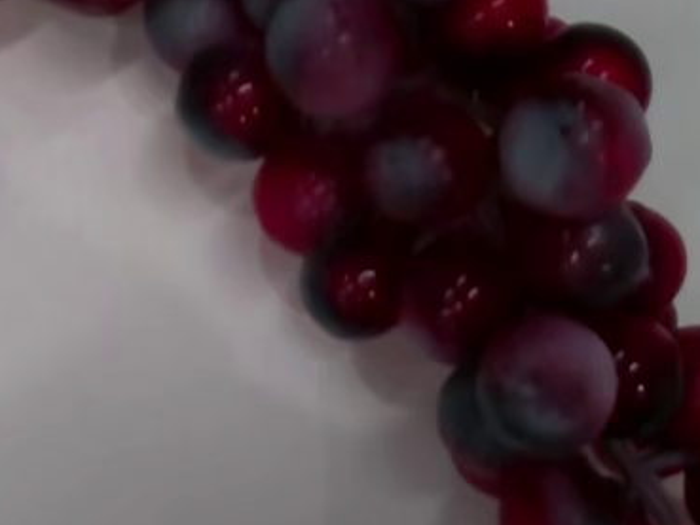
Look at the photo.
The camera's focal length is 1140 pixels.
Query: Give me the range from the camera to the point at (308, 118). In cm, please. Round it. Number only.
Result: 16
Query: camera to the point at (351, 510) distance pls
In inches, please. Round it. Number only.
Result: 7
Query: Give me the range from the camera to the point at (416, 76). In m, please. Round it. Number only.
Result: 0.16
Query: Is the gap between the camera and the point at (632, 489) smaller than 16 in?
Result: yep
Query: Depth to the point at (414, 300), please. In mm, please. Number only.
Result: 165
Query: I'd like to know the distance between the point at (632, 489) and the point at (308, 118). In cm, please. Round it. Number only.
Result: 7
